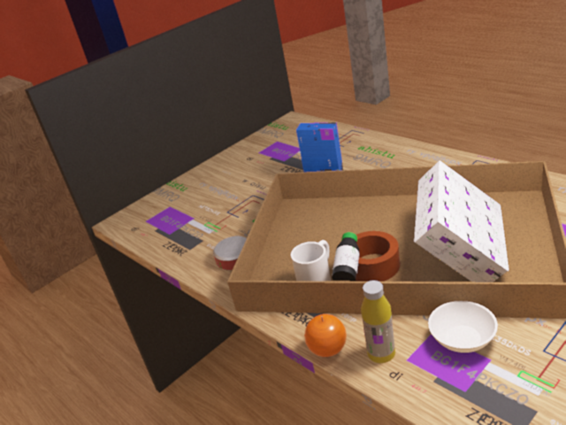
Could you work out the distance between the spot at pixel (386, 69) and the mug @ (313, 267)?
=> approx. 247.5 centimeters
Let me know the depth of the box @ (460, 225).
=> approx. 105.4 centimeters
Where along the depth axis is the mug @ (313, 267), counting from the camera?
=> approx. 111.3 centimeters
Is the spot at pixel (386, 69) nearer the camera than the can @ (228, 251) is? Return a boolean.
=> false
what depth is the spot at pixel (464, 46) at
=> approx. 389.8 centimeters
